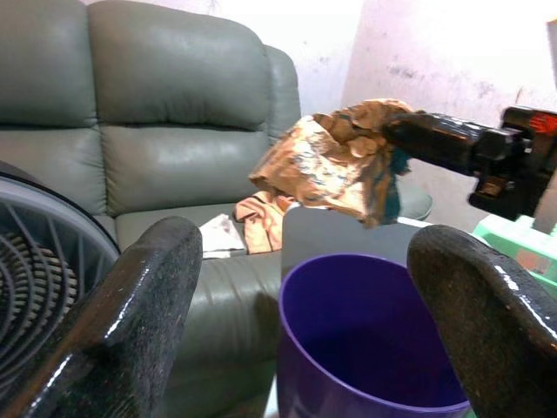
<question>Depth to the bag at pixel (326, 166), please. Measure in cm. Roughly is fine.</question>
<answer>Its depth is about 28 cm.</answer>
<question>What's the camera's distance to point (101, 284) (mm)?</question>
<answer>Around 65 mm.</answer>
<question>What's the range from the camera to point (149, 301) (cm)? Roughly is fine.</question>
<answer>I'd estimate 7 cm.</answer>
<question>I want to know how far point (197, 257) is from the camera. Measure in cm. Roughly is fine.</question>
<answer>Roughly 10 cm from the viewpoint.</answer>
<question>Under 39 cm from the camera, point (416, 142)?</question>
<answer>yes</answer>
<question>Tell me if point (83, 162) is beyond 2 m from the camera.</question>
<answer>no</answer>
